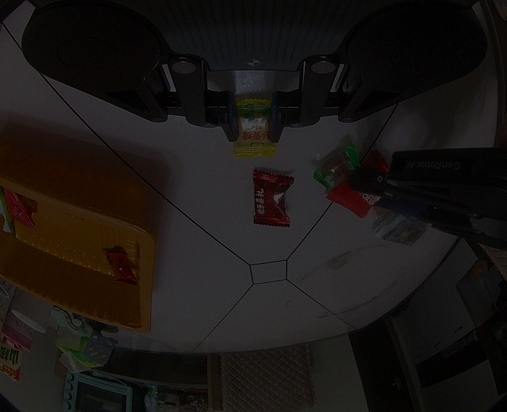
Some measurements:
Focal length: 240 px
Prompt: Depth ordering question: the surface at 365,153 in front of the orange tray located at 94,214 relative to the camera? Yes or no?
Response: No

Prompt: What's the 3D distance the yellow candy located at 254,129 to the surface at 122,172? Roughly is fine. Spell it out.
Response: Thirteen centimetres

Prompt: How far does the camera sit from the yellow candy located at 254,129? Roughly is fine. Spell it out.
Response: Fourteen centimetres

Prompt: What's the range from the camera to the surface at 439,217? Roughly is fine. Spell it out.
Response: Fifteen centimetres

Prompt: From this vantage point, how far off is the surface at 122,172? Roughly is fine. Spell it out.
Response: Nineteen centimetres

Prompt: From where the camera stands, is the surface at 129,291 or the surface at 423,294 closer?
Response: The surface at 129,291

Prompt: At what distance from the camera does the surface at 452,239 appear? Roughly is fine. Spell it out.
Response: Thirty-two centimetres

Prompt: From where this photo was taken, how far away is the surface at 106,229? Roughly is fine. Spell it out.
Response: Twenty-two centimetres

